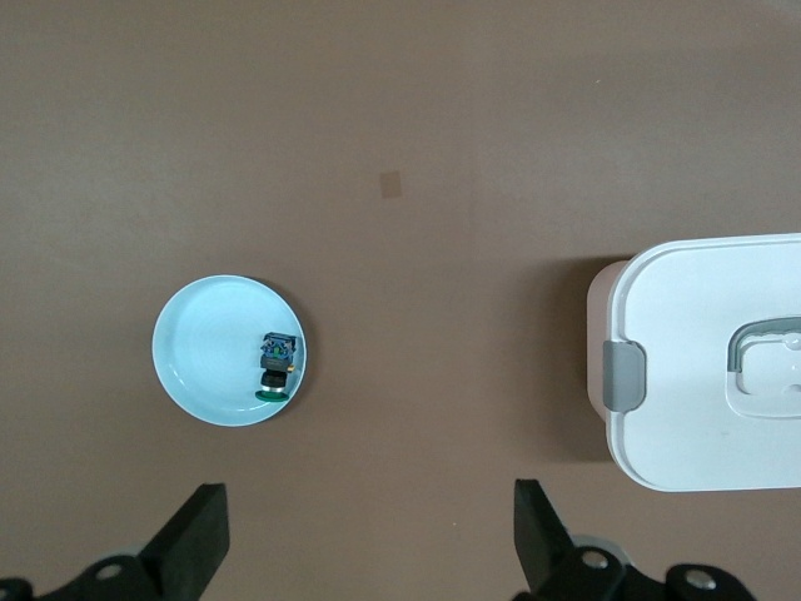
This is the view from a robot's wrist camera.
Tell me the width of the light blue plate at (213,326) in the real world. (in millimeters)
Answer:
184
How far back from the lens is the light blue plate at (213,326)? (in millimeters)
Answer:
590
